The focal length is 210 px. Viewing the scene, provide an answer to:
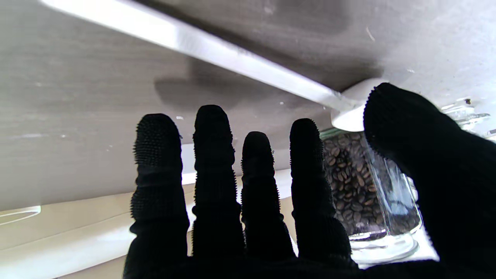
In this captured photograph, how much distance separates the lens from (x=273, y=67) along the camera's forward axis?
9.8 centimetres

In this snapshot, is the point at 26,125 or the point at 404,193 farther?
the point at 404,193

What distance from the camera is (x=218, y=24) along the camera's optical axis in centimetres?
7.2

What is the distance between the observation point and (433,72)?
0.145 m

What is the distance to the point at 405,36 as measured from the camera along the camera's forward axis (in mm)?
99

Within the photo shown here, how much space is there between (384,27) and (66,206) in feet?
1.903

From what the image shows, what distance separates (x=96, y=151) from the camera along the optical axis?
0.556 ft

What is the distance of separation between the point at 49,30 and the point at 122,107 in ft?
0.178

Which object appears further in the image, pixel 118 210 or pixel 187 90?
pixel 118 210

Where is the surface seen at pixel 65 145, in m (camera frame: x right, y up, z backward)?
(-0.130, -0.006, -0.145)

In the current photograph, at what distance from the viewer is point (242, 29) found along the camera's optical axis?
76mm

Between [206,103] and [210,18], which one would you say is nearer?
[210,18]

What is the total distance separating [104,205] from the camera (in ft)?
1.456

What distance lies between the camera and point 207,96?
117mm

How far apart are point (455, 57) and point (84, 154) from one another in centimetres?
27.3

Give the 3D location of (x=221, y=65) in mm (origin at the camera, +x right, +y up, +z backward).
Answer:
(-13, 31, -92)

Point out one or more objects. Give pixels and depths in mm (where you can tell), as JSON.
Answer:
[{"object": "glass jar", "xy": [360, 190]}, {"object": "spoon", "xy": [233, 58], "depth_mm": 88}]
